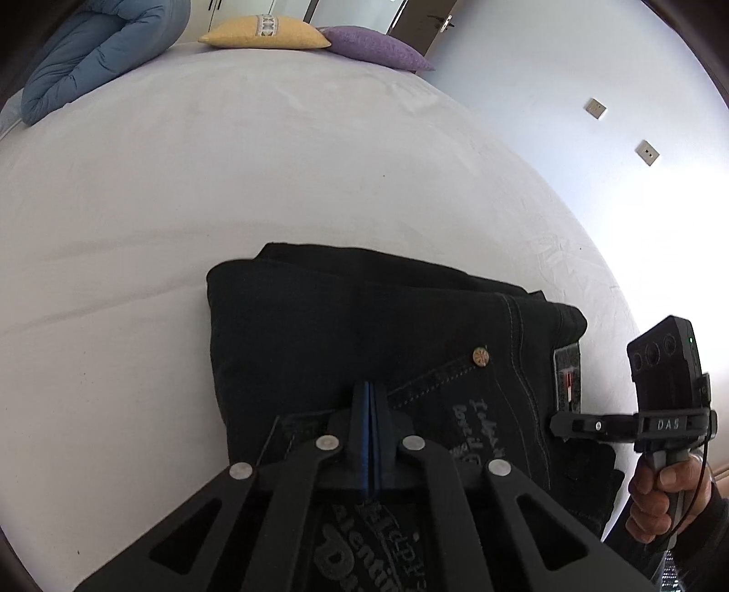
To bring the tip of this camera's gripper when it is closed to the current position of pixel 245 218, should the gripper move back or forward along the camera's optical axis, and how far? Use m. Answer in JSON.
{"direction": "forward", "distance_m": 0.035}

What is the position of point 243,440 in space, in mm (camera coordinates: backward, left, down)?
(-91, 45, 49)

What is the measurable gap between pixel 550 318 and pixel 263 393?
0.614 ft

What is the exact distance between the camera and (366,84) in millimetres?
401

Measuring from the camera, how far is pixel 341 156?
23.2 centimetres

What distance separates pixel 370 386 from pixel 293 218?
0.126 metres

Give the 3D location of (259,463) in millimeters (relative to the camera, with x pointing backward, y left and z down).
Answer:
(-87, 38, 56)

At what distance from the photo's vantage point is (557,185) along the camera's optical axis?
105.7cm

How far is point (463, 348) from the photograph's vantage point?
0.139 metres

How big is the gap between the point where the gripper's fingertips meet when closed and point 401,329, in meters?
0.032

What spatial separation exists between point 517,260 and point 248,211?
0.243m

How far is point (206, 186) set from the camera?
166mm

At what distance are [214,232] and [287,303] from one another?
0.082 meters

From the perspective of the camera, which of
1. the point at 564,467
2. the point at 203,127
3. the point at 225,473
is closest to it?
the point at 225,473

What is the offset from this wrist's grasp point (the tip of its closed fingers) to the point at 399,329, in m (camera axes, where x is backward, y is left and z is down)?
(-0.003, -0.018, -0.026)

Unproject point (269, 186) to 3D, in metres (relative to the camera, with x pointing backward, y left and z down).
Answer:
(-0.185, 0.069, -0.093)

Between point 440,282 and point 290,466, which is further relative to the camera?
point 440,282

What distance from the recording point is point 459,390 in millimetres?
127

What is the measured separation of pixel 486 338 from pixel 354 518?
0.113m

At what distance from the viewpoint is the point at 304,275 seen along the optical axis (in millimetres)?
131

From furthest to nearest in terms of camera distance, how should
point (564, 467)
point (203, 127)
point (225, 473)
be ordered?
point (203, 127) → point (564, 467) → point (225, 473)

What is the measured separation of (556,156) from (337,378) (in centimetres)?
157.3

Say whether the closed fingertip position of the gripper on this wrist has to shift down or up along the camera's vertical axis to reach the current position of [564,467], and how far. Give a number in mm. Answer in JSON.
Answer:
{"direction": "down", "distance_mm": 73}

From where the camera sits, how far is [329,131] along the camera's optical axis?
251 mm

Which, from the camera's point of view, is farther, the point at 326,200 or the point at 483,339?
the point at 326,200

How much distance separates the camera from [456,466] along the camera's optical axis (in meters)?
0.068

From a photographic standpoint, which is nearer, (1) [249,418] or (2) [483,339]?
(1) [249,418]
